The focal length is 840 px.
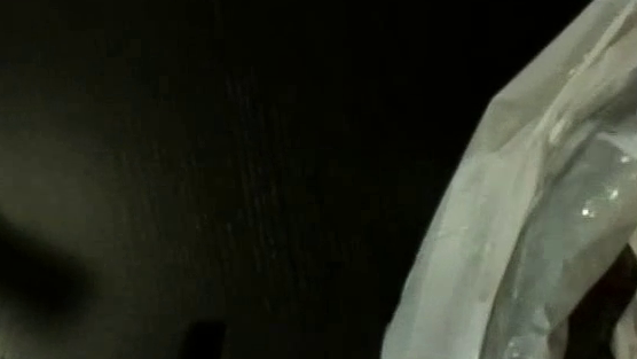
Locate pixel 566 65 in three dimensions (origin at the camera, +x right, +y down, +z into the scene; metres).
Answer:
(0.072, -0.033, 0.254)

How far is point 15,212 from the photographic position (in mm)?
453

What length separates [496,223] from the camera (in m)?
0.234

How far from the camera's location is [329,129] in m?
0.463

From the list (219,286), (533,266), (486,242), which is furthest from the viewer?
(219,286)

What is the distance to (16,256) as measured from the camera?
1.507ft

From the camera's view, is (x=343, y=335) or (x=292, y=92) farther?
(x=343, y=335)

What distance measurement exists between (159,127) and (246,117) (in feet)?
0.153

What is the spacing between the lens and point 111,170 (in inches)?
17.87

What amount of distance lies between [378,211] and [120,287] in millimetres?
152

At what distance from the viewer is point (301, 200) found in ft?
1.545

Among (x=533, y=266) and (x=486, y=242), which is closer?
(x=533, y=266)

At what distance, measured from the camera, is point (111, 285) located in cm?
46.9

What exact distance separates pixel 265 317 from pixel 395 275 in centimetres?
8.0

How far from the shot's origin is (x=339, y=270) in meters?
0.484

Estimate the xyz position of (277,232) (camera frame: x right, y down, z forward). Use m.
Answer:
(-0.023, 0.030, 0.474)

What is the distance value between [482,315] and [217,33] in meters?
0.264

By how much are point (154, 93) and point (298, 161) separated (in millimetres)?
85

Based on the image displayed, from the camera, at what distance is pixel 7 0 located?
427 millimetres

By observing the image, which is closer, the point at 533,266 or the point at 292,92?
the point at 533,266

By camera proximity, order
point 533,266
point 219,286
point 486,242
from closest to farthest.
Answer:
point 533,266
point 486,242
point 219,286

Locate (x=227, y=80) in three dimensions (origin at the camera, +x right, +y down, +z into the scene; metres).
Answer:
(-0.048, -0.051, 0.450)

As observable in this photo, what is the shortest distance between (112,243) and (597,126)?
0.320 m
